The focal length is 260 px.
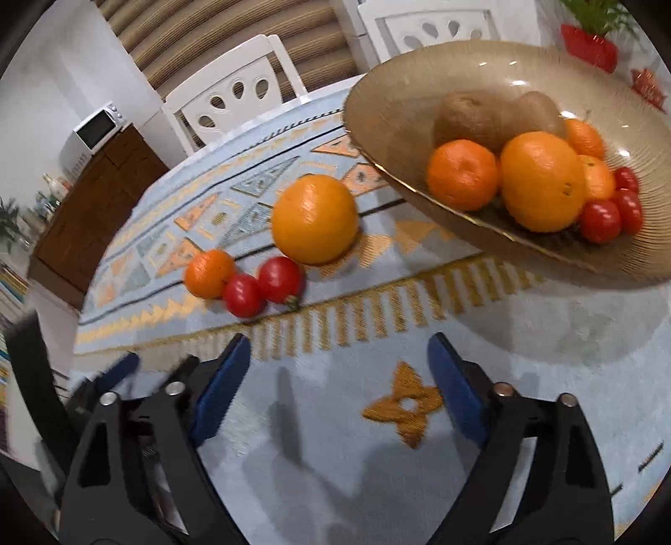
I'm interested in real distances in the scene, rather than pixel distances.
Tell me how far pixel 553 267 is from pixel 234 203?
0.270 meters

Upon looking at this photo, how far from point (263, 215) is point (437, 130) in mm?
159

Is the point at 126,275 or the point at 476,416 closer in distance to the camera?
the point at 476,416

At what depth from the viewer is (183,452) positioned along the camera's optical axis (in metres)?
0.044

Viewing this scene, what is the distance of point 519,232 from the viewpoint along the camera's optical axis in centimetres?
12.6

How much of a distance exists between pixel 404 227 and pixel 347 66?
1.684 meters

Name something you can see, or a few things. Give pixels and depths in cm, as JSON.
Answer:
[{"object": "bowl", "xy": [419, 84], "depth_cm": 18.2}, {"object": "mandarin", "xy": [209, 273], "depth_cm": 16.6}]

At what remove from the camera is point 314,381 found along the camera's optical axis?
13.2 cm

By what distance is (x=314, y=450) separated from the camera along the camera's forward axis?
0.110 m

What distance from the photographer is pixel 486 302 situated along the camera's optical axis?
0.391 feet

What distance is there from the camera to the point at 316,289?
16.3 cm

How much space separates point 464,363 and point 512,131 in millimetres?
141

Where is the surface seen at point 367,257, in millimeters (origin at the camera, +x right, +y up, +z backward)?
(20, 7, -162)

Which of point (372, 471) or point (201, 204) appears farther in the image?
point (201, 204)

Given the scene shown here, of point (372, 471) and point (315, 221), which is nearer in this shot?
point (372, 471)

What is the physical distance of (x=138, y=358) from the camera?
7.59 inches

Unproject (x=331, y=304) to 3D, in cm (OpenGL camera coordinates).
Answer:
(-0.2, -2.1, -15.4)

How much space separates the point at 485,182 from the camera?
0.113m
